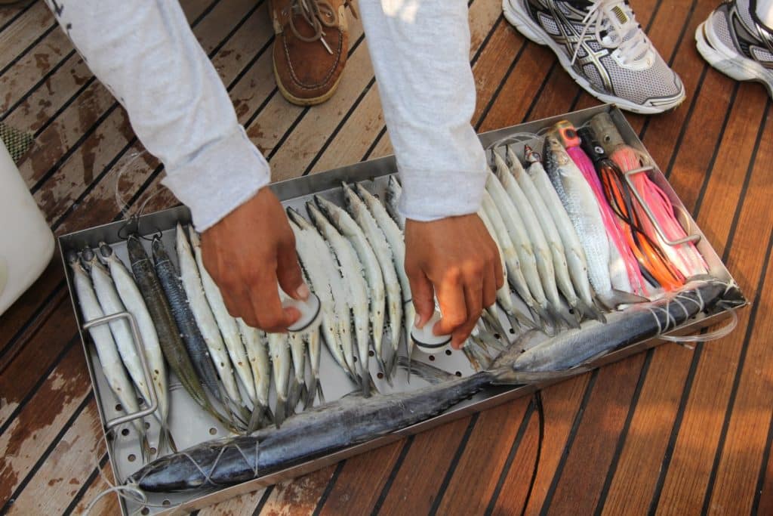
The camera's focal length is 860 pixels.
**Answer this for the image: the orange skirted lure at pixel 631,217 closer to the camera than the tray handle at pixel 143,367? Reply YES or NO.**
NO

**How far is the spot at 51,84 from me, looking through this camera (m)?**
1.215 metres

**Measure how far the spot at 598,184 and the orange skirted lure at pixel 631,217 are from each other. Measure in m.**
0.069 metres

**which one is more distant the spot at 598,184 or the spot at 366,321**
the spot at 598,184

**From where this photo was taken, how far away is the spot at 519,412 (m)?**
1.078 metres

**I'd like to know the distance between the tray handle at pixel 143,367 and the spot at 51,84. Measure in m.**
0.491 metres

